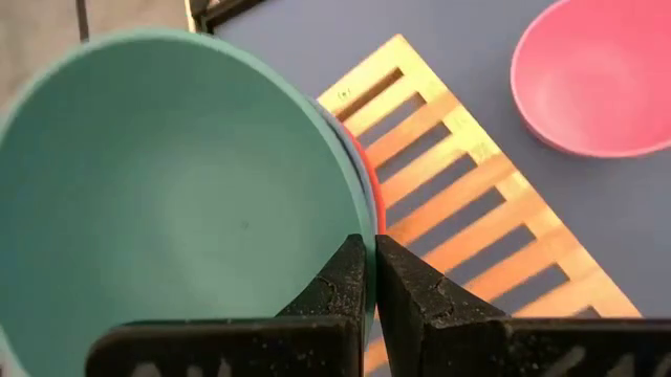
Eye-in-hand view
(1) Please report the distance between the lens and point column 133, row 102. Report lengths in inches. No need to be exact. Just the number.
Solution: 5
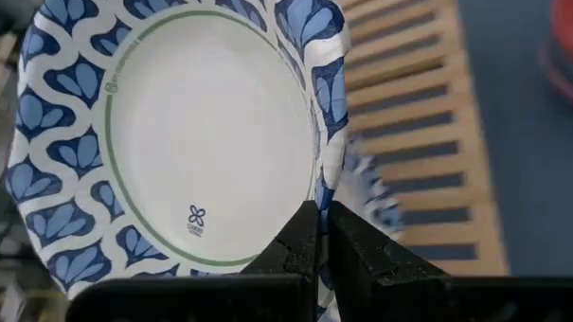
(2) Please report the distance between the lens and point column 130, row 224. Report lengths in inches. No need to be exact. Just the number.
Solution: 7
